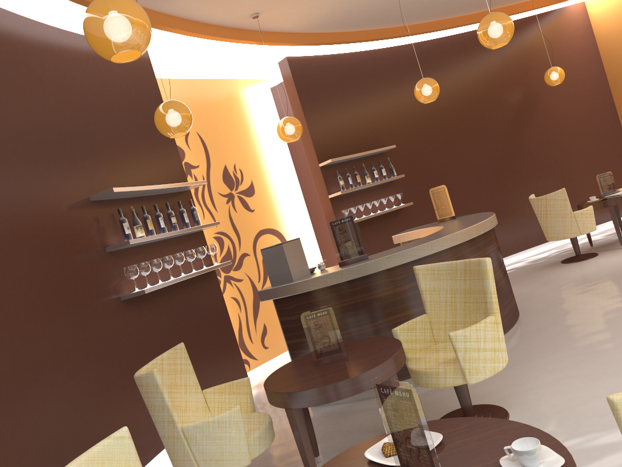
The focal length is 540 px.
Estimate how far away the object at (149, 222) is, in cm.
488.3
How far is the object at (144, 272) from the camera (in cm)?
466.2
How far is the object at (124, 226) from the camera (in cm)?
457.7
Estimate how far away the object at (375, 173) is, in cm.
773.6
